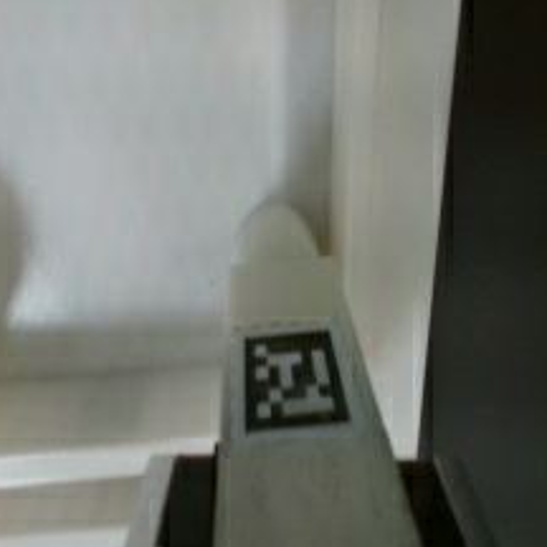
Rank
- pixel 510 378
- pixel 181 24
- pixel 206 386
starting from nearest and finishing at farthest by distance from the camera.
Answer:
pixel 181 24, pixel 206 386, pixel 510 378

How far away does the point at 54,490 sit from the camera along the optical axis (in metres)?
0.145

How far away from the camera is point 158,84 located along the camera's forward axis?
0.131m

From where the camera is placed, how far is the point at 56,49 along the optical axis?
0.126 meters

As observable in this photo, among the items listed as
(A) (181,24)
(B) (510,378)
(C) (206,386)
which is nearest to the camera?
(A) (181,24)

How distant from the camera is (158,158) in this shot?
0.448 ft

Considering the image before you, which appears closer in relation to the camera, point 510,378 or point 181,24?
point 181,24

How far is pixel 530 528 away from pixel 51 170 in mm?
222

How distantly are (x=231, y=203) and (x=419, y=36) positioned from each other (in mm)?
68

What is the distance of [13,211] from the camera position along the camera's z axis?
13.6 cm

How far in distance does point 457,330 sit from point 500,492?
5.6 centimetres

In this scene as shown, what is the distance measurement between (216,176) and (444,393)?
107mm

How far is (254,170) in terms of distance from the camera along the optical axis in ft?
0.459

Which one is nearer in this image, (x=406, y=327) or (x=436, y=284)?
(x=406, y=327)

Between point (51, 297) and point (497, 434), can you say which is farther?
point (497, 434)

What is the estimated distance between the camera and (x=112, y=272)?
144 mm

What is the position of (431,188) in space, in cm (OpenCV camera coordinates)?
(4.7, -1.4, 11.8)

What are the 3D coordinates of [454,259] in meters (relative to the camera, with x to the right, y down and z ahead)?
(0.070, -0.003, 0.155)

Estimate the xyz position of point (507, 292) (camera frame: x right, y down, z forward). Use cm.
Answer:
(9.3, 0.4, 16.0)

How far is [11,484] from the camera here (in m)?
0.133

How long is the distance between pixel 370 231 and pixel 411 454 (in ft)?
0.167

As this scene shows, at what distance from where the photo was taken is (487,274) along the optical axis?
15.7 cm

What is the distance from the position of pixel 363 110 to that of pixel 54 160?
10.1 cm
